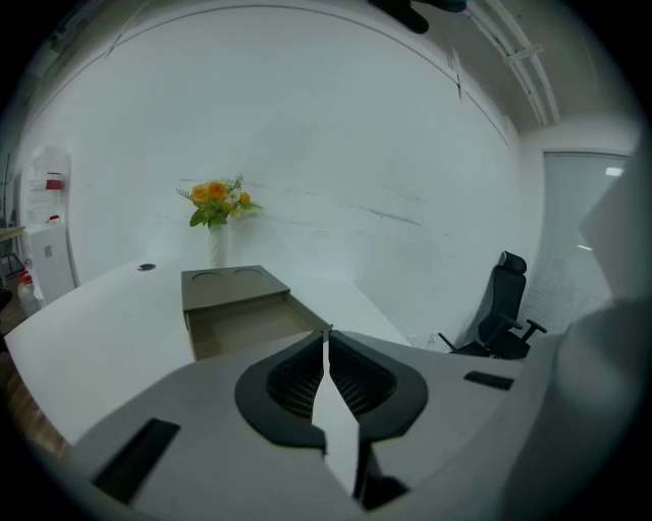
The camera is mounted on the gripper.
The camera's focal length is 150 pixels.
1. Find the distance between the point at (327, 282) and the camera. I need it in cm. A rough figure will do.
about 57 cm
2. Find the distance between the point at (390, 377) and the camera. I need it in cm. A rough figure will do.
about 5 cm
3. Find the distance between the point at (263, 273) and the camera. I need it in cm. A rough figure will do.
about 43 cm
4. Find the distance between the point at (260, 306) and the camera. I need it in cm. A rough figure will do.
about 33 cm
5. Find the distance between the point at (210, 227) and the camera. I need it in cm. A rough figure will do.
about 34 cm
